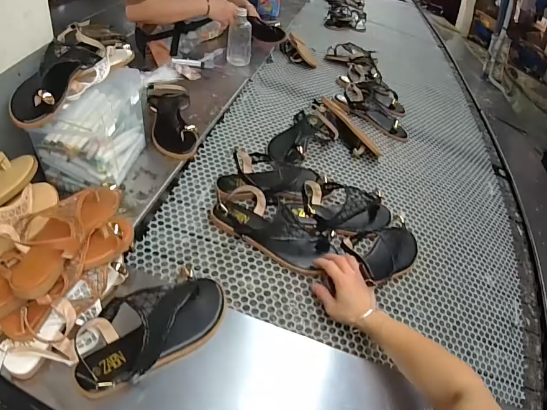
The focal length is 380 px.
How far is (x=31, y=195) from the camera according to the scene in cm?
47.7

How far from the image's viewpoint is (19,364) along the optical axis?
1.203 ft

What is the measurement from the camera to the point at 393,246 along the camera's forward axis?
64.8cm

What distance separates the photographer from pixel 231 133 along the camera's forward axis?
86.5cm

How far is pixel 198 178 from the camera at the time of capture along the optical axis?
74.9 centimetres

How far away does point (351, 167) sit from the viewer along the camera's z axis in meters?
0.86

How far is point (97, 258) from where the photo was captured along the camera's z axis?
0.47 metres

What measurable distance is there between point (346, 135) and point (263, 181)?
0.944 feet

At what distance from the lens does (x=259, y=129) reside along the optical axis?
35.91 inches

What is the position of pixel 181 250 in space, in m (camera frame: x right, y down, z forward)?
(-0.155, 0.077, 0.624)

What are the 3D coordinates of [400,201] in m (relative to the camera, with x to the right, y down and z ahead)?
(0.286, -0.013, 0.816)

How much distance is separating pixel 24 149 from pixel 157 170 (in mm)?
253

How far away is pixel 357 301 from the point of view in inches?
21.75

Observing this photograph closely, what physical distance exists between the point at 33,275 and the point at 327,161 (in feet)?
2.14

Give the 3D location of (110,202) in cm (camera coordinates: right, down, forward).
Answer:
(-23.4, -0.6, 51.7)
